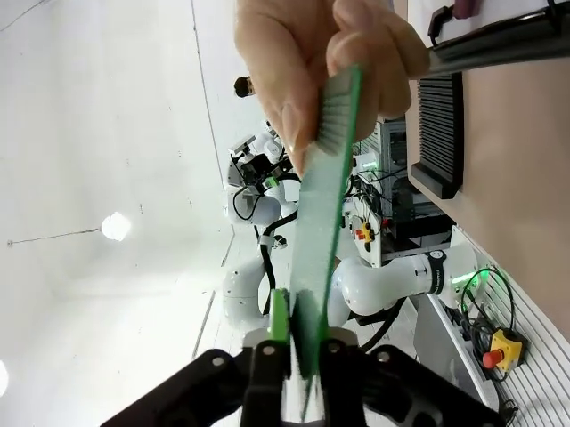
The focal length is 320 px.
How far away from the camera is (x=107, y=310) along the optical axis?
3.617m

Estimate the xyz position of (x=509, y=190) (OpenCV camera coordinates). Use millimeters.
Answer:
(354, -45, 420)

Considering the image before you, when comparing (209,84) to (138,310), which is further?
(209,84)

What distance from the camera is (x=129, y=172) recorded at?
4.579 m

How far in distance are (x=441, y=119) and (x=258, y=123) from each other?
410.6cm

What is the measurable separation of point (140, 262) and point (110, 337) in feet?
5.366

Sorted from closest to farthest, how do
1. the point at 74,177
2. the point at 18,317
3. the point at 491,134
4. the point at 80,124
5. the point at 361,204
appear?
the point at 491,134 → the point at 361,204 → the point at 18,317 → the point at 80,124 → the point at 74,177

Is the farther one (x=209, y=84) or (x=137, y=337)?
(x=209, y=84)

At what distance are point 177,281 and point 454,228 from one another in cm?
400.4

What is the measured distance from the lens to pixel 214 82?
4156mm

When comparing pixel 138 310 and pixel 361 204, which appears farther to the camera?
pixel 138 310

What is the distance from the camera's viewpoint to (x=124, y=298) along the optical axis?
3.854 metres

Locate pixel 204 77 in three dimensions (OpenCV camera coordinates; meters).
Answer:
(-1.151, -1.990, 4.113)

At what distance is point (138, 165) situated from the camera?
4550 mm

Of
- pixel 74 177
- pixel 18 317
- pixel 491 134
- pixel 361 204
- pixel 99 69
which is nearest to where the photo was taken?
pixel 491 134

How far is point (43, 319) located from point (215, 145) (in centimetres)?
357.6

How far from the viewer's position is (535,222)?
1.186ft

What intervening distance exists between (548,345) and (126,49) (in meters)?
5.090

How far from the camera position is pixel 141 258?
4745 mm

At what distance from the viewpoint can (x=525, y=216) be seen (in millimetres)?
385

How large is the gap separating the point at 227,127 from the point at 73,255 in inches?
127.71

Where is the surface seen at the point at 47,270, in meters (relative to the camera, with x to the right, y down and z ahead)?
(-3.583, 0.778, 3.828)

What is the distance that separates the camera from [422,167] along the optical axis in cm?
70.4
